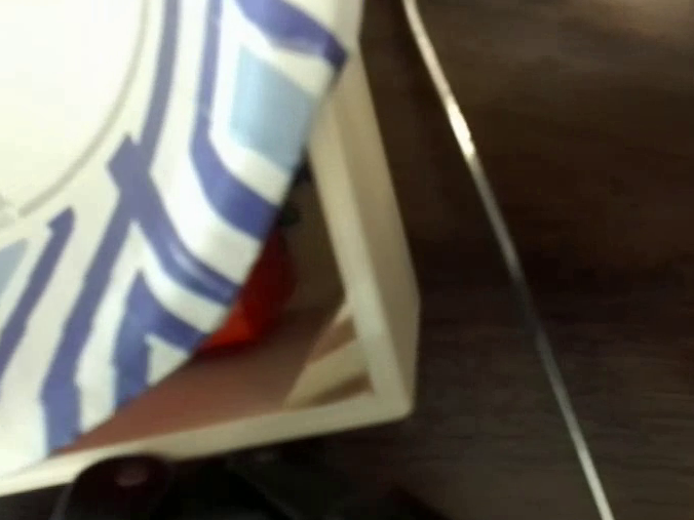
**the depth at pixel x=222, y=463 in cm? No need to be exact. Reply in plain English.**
The photo places pixel x=222, y=463 at a depth of 12 cm.

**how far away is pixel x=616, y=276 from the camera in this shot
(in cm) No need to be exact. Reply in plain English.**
Pixel x=616, y=276 lies at roughly 16 cm from the camera.

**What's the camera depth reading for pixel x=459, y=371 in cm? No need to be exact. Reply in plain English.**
Relative to the camera, pixel x=459, y=371 sits at a depth of 17 cm.

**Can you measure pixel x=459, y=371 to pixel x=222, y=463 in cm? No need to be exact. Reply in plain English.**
The distance of pixel x=459, y=371 from pixel x=222, y=463 is about 7 cm.

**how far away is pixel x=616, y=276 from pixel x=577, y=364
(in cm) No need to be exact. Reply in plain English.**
The Euclidean distance from pixel x=577, y=364 to pixel x=616, y=276 measures 2 cm.

